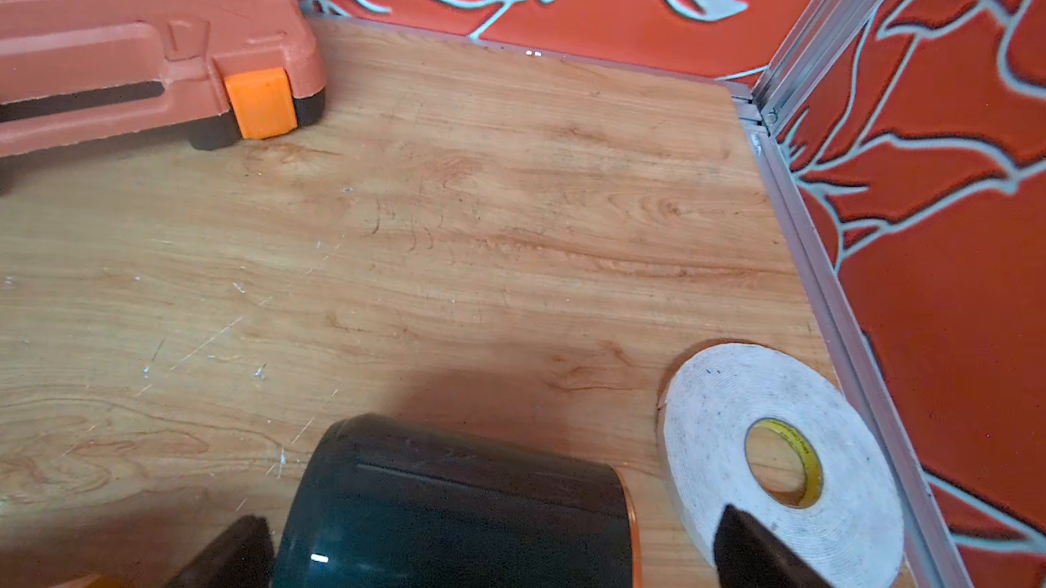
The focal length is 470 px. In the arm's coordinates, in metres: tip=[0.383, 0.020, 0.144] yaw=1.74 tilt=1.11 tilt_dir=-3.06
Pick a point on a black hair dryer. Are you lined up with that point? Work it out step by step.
Black hair dryer: at (455, 550)
Where the gripper would land if lowered straight down: (467, 571)
Offset right in the picture: about -0.004 m
Offset up in the picture: about 0.006 m
Picture right, in the arm's axes = (cos(yaw), sin(yaw)) = (cos(1.74), sin(1.74)) = (-0.168, 0.986)
Picture up, in the arm's axes = (-sin(yaw), cos(yaw)) = (-0.986, -0.168)
Move = offset right * picture right + offset up * picture up = -0.004 * (-0.168, 0.986) + 0.006 * (-0.986, -0.168) = (-0.005, -0.005) m
Goal = tip + move = (0.383, 0.020) + (-0.005, -0.005) = (0.378, 0.015) m
Distance to move = sqrt((-0.005)^2 + (-0.005)^2) = 0.007 m
Lined up (within 0.02 m)? 0.007 < 0.02, so yes
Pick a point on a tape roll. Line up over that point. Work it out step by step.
Tape roll: at (773, 465)
Where the gripper would land if lowered straight down: (467, 571)
Offset right in the picture: about 0.170 m
Offset up in the picture: about 0.056 m
Picture right, in the arm's axes = (cos(yaw), sin(yaw)) = (cos(1.74), sin(1.74)) = (-0.168, 0.986)
Picture up, in the arm's axes = (-sin(yaw), cos(yaw)) = (-0.986, -0.168)
Move = offset right * picture right + offset up * picture up = 0.170 * (-0.168, 0.986) + 0.056 * (-0.986, -0.168) = (-0.084, 0.158) m
Goal = tip + move = (0.383, 0.020) + (-0.084, 0.158) = (0.299, 0.178) m
Distance to move = sqrt((-0.084)^2 + 0.158^2) = 0.179 m
Lined up before the move (within 0.02 m)? 0.179 >= 0.02, so no
